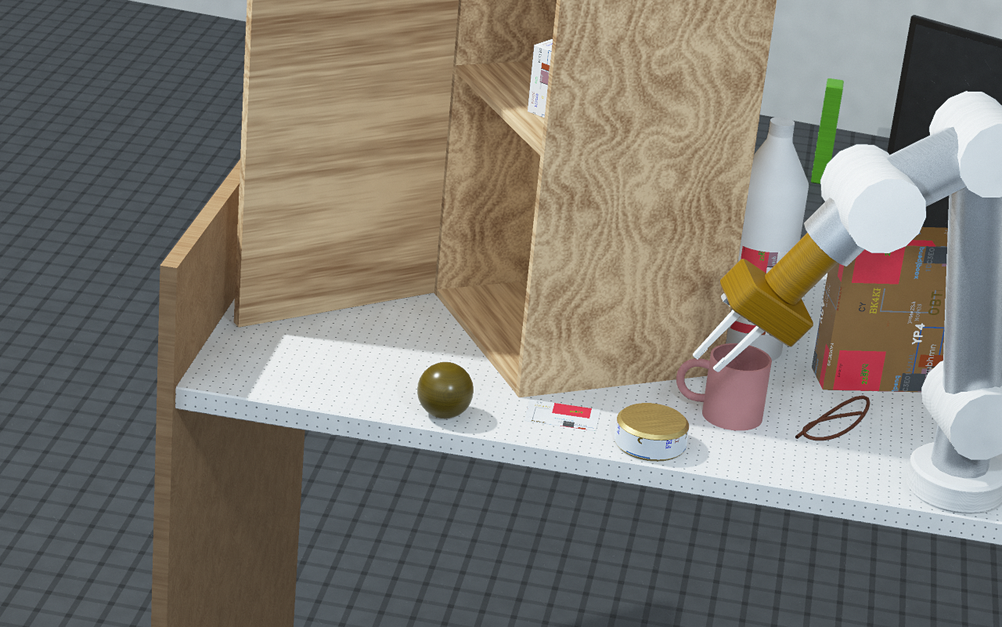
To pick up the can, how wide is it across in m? 0.08 metres.
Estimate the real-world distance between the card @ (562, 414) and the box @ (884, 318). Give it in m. 0.42 metres.
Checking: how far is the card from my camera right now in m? 2.72 metres.
